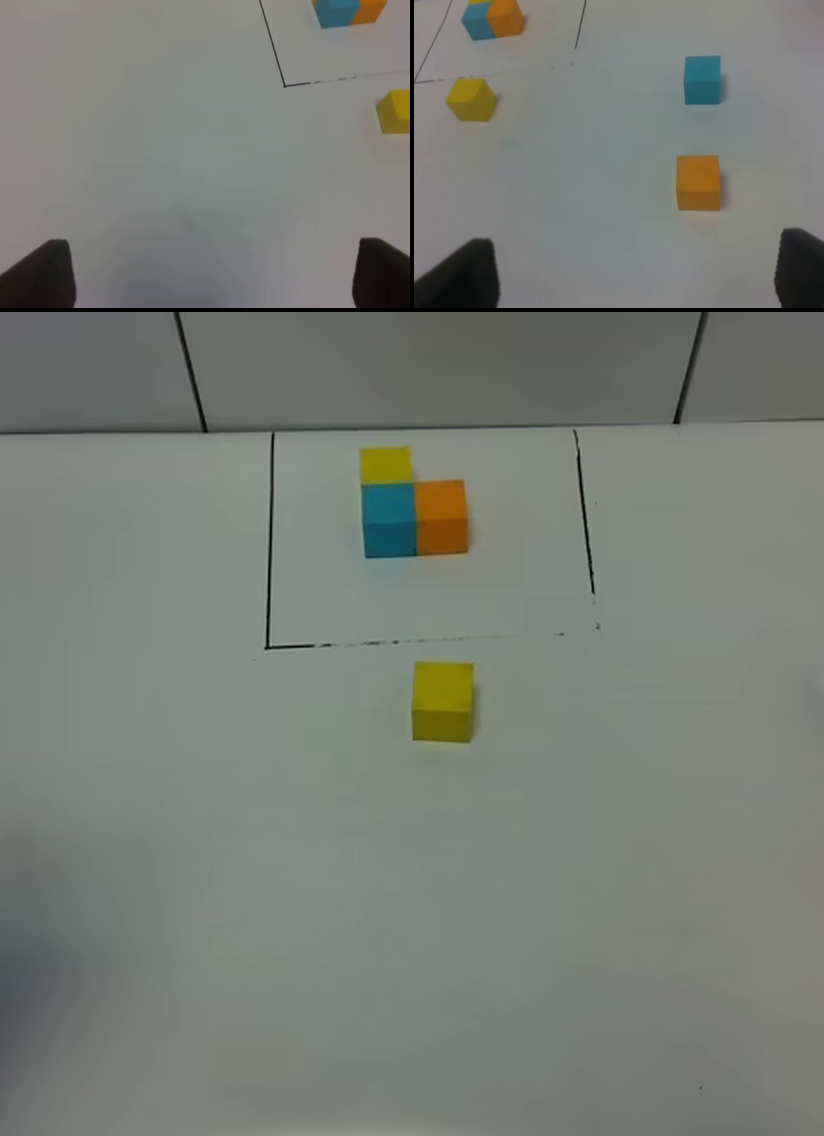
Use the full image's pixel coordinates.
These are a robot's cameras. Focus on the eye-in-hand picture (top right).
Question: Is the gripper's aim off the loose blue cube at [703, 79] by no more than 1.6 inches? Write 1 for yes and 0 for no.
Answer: 0

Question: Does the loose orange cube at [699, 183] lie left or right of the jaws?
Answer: right

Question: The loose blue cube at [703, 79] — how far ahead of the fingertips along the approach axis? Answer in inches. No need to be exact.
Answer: 13

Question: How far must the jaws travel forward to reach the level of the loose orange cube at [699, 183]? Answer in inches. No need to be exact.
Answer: 9

